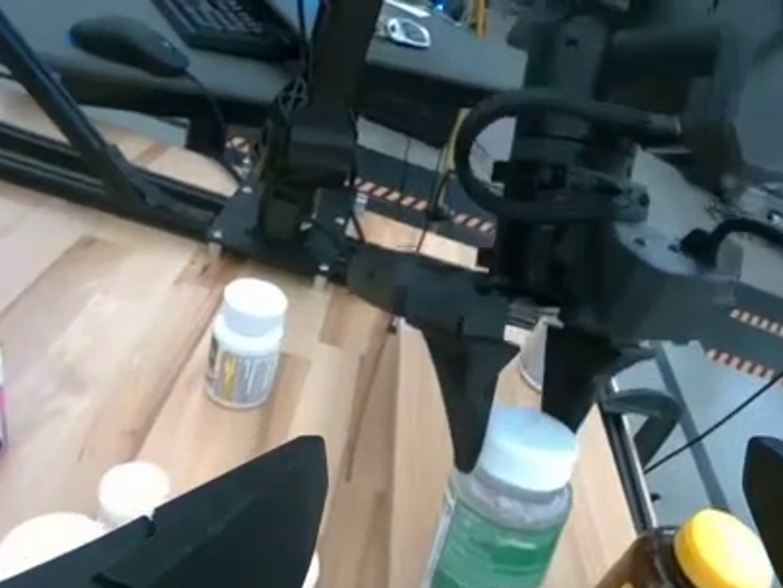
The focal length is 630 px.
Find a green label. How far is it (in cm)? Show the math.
Position in the image: (499, 532)
Endpoints: (434, 552), (543, 578)
Size in the image = √((543 - 434)² + (578 - 552)²) = 112 px
Real size ≈ 5.7 cm
Depth = focal length · real size / size in the image = 630 · 5.7 / 112 = 32.1 cm
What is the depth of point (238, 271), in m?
0.62
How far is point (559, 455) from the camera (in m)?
0.30
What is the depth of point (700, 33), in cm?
20.9
